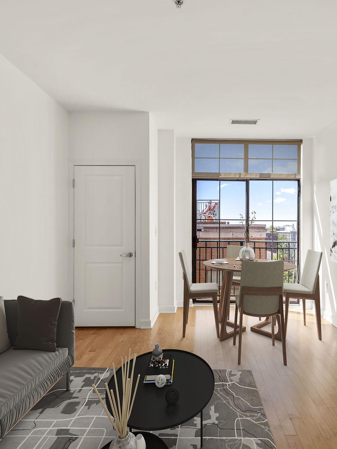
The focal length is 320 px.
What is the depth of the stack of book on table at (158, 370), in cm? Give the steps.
Edges: (146, 370), (173, 370)
True size ≈ 18.1 cm
Apparent size = 173 − 146 = 27 px
Depth = focal length × true size ÷ apparent size = 320 × 18.1 ÷ 27 = 214.5 cm
